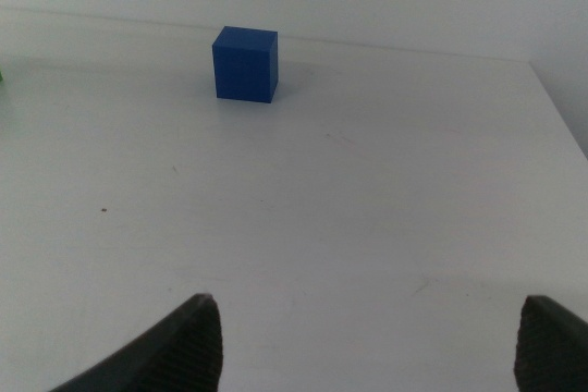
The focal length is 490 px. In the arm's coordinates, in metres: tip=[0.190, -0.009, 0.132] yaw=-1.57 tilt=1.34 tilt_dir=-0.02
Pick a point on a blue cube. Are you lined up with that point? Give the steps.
Blue cube: at (244, 63)
Where the gripper would land, going straight down: below the picture
Offset right in the picture ~ -0.095 m
Offset up in the picture ~ 0.358 m
Picture right, in the arm's axes = (cos(yaw), sin(yaw)) = (cos(-1.57), sin(-1.57)) = (0.001, -1.000)
Picture up, in the arm's axes = (-sin(yaw), cos(yaw)) = (1.000, 0.001)
Move = offset right * picture right + offset up * picture up = -0.095 * (0.001, -1.000) + 0.358 * (1.000, 0.001) = (0.358, 0.095) m
New position = tip + move = (0.190, -0.009) + (0.358, 0.095) = (0.548, 0.086) m
Distance to move = sqrt(0.358**2 + 0.095**2) = 0.370 m
Lined up (within 0.02 m)? 0.370 >= 0.02, so no
